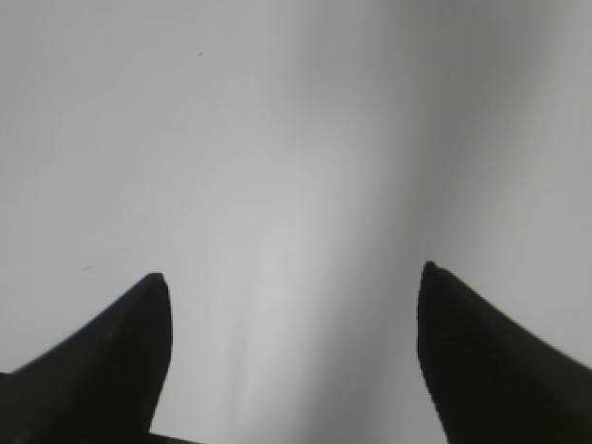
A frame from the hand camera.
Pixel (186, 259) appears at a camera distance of 32 centimeters.
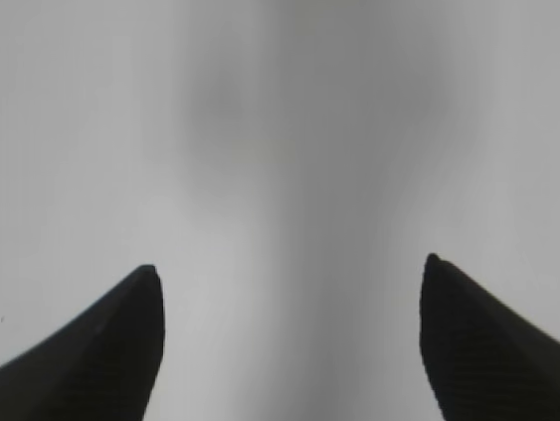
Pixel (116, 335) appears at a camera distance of 9 centimeters.
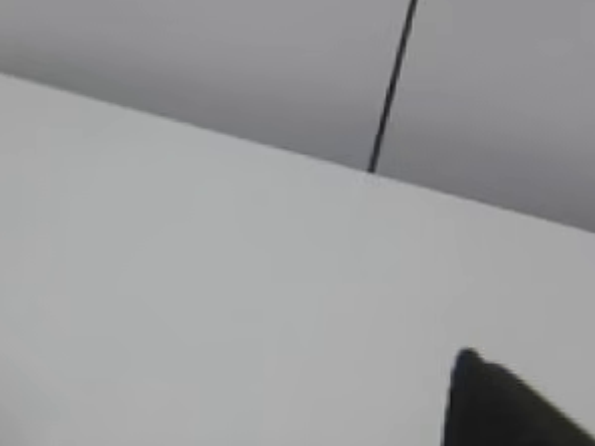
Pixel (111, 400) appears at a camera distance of 36 centimeters.
